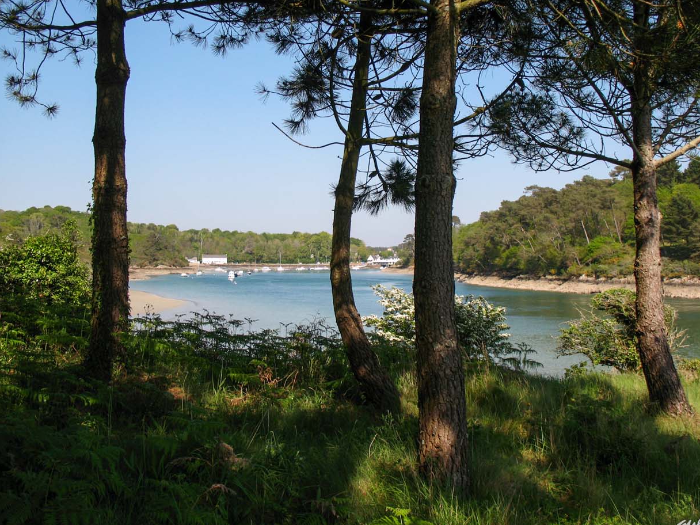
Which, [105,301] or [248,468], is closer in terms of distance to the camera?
[248,468]

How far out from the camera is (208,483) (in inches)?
100

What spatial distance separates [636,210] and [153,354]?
5.24m

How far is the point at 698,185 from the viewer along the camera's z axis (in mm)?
50422

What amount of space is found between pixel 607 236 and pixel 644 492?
64621 mm

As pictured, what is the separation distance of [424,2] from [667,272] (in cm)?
5272

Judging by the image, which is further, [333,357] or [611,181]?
[611,181]

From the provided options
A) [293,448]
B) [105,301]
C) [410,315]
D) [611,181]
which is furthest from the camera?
[611,181]

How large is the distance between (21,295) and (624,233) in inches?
2550

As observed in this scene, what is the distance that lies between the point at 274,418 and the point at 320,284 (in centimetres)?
6093

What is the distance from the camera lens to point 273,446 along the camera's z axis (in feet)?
10.2

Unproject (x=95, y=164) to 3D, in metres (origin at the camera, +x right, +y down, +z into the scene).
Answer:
(-2.29, -0.88, 4.59)

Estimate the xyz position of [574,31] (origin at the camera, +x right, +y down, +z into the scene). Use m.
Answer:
(2.16, -2.22, 4.75)

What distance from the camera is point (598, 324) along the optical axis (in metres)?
9.41

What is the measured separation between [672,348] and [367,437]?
31.8 ft

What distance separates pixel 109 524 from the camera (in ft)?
6.83

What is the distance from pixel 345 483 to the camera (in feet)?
8.97

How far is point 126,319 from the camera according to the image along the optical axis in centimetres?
476

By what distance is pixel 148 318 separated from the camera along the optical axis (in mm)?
6055

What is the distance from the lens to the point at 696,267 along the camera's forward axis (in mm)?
45194

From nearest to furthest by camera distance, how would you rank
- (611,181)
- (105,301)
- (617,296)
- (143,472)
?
1. (143,472)
2. (105,301)
3. (617,296)
4. (611,181)

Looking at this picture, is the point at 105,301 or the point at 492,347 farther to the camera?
the point at 492,347

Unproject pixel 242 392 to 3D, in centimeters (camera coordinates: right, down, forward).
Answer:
(-97, 117, 454)
